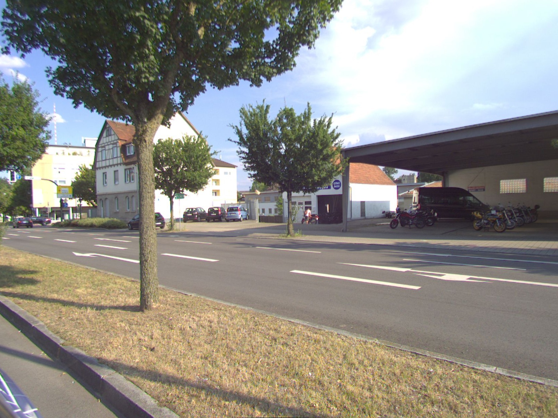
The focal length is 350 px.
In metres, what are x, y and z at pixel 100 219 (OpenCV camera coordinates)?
(-21.91, 1.25, 42.66)

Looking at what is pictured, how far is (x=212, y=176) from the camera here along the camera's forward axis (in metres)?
27.1

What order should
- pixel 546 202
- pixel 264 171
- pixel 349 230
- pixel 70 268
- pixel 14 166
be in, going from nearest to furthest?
pixel 70 268 < pixel 14 166 < pixel 264 171 < pixel 349 230 < pixel 546 202

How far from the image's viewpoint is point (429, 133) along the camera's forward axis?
17258mm

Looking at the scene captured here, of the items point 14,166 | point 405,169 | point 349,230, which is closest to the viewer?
point 14,166

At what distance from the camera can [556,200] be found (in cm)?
2946

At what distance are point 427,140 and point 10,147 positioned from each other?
17.3m

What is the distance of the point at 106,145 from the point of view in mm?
40695

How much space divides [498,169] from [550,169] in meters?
3.86

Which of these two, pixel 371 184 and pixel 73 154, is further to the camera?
pixel 73 154

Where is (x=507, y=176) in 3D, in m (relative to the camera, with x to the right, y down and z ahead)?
(21.00, -2.96, 32.00)

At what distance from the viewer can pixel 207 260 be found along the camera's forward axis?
10817mm

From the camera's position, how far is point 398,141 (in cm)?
1862

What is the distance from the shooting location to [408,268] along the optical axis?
8.74 m

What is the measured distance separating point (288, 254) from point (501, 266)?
6195mm

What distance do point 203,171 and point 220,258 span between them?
16132mm

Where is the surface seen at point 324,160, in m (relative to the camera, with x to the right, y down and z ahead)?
(2.39, -2.46, 18.13)

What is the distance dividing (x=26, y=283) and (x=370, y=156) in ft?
66.7

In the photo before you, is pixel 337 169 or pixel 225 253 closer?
pixel 225 253

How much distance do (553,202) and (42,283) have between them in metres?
36.2

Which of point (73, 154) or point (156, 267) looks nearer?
point (156, 267)

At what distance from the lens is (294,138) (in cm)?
1768

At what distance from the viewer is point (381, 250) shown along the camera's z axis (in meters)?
12.6
